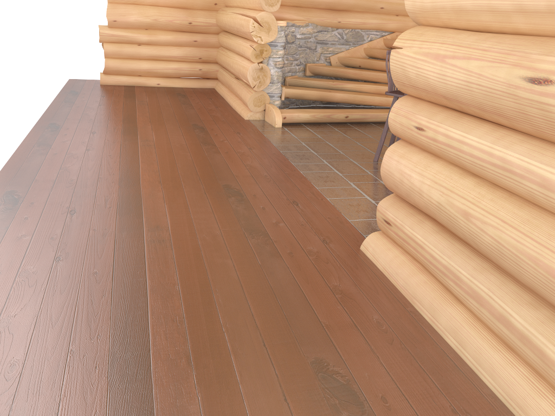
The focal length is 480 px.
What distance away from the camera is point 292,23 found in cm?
824

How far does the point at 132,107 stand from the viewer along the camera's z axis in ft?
26.1

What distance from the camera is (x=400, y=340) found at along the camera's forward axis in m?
2.68

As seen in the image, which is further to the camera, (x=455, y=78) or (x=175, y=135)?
(x=175, y=135)

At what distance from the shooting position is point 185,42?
32.4ft

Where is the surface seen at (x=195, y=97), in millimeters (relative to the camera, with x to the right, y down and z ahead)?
(-1558, -2107, 9180)

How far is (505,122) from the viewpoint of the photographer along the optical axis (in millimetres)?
2416

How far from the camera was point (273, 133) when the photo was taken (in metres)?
6.97

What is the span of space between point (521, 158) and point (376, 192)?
2.68 meters

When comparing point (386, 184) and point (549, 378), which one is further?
point (386, 184)

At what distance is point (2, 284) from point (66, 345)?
0.80 metres

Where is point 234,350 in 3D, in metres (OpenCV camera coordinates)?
(-0.22, 0.74, 2.51)

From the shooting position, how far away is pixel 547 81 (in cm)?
205

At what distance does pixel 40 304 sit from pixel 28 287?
0.22 metres

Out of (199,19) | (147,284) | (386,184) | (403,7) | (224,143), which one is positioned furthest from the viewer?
(199,19)

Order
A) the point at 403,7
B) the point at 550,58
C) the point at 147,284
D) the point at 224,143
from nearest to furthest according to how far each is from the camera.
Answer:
the point at 550,58 < the point at 147,284 < the point at 224,143 < the point at 403,7

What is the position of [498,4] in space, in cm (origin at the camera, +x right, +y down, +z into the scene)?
(113, -104, 246)

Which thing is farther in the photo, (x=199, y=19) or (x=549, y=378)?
(x=199, y=19)

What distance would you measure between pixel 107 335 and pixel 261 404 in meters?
0.94

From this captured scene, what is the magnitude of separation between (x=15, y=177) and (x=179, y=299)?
268 centimetres

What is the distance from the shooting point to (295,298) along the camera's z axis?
9.85 ft

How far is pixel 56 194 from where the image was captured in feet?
14.0

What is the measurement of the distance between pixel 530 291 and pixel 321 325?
1105 millimetres
